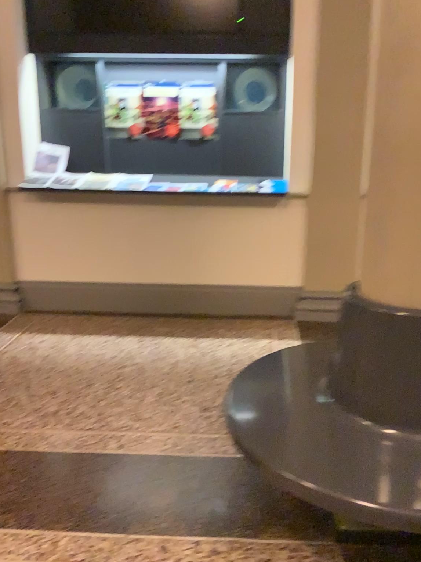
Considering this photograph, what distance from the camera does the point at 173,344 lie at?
3.98m

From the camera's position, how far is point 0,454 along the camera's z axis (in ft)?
8.73

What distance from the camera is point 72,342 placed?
4.02m

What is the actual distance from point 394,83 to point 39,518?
199 centimetres

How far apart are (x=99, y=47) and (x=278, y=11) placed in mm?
1351

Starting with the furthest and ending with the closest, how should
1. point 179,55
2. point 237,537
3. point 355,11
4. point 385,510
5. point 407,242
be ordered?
point 179,55 → point 355,11 → point 237,537 → point 407,242 → point 385,510

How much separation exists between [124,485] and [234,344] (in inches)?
66.2

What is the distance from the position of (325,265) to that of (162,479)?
2.47m

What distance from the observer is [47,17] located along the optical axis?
4.39 metres

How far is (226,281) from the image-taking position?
4.62m

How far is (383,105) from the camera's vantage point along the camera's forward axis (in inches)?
73.0

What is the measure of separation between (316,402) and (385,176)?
2.83 ft

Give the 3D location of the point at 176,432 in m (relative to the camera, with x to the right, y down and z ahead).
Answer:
(-0.16, 0.74, 2.85)

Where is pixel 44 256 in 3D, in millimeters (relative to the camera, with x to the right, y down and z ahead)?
(-1310, -191, 4679)

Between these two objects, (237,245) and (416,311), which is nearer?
(416,311)

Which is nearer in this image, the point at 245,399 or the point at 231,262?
the point at 245,399

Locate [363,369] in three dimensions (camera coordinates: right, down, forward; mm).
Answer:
(530, 306, 2002)

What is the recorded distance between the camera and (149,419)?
298cm

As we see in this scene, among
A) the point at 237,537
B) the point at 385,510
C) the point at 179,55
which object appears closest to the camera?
the point at 385,510

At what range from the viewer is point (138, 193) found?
178 inches

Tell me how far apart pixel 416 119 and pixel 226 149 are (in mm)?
2979

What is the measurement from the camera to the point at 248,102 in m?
4.71
